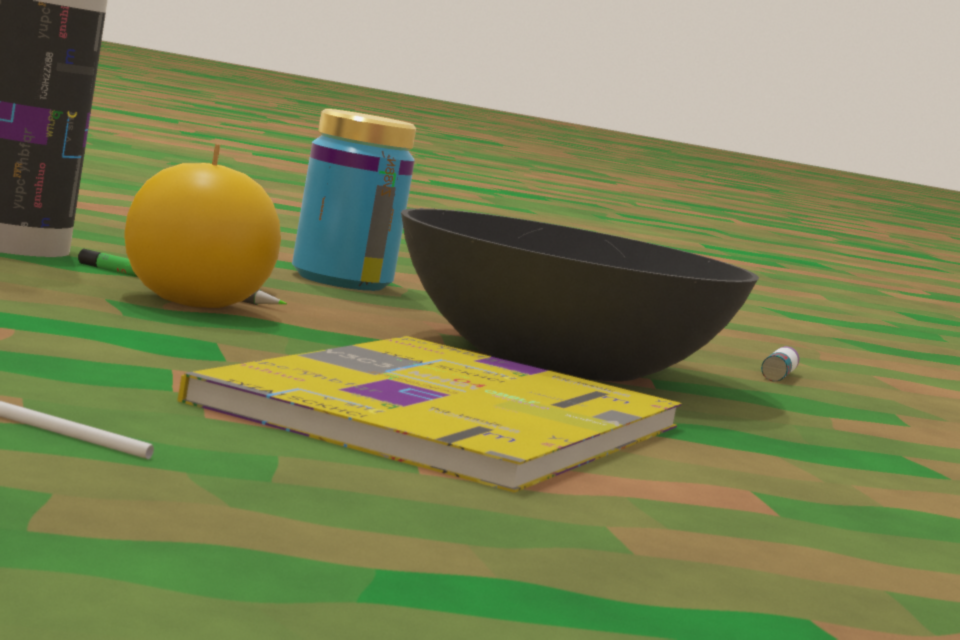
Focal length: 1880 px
[INFO] farther from camera (the point at (407, 447) vs the jar located at (354, 201)): jar located at (354, 201)
[INFO] camera-to-point at (807, 539) distance (cm): 64.9
[INFO] distance from the book located at (436, 408) to the bowl located at (570, 294) (cm): 16.6
[INFO] proximity winner the bowl located at (570, 294) vs the battery located at (780, 364): bowl
[INFO] the book located at (436, 408) depth beyond the point at (523, 605) (cm): 19.8
